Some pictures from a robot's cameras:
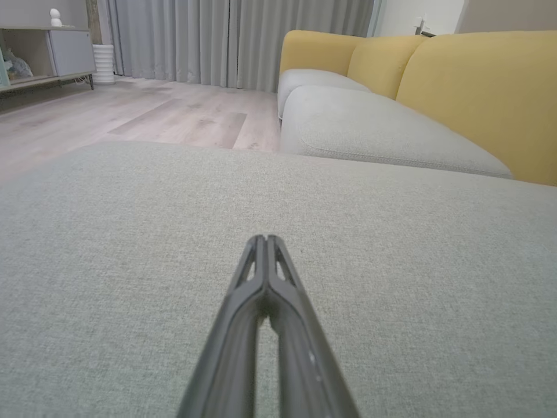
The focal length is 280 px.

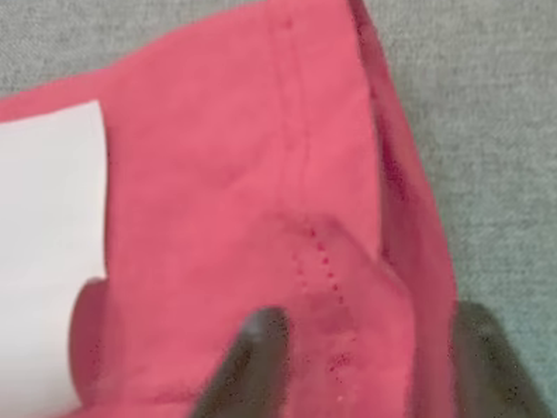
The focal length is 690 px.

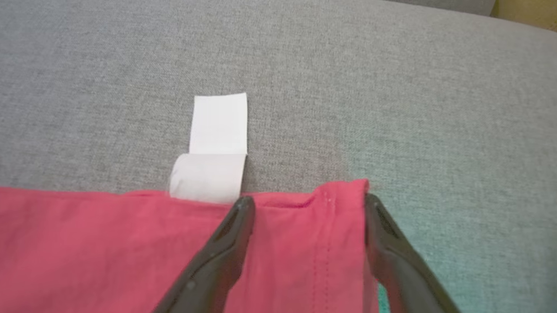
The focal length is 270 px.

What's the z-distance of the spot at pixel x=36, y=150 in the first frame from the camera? 1.255 meters
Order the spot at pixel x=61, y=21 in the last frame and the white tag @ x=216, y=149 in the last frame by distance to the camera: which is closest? the white tag @ x=216, y=149 in the last frame
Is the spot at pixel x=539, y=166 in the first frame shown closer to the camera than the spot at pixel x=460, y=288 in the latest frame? no
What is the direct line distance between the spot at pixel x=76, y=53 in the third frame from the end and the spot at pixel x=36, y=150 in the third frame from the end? 1.515 meters
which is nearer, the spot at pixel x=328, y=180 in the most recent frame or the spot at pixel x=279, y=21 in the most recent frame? the spot at pixel x=328, y=180 in the most recent frame
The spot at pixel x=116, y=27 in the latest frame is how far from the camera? 0.165 meters
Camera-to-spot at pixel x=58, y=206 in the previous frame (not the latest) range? 0.132 meters
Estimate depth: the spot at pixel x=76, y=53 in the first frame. 2.249 meters
